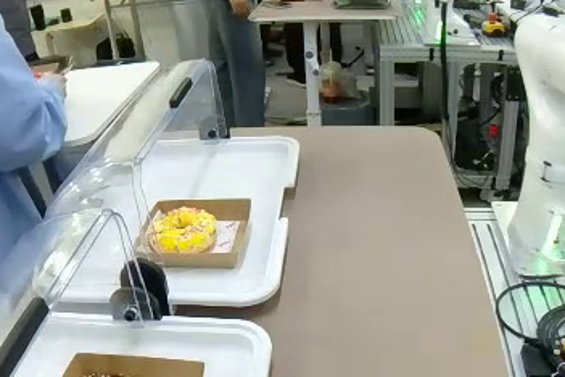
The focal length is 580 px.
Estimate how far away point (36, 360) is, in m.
0.64
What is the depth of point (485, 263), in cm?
91.9
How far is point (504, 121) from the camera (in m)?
2.23
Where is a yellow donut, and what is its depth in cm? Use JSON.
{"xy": [187, 231], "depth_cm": 76.8}
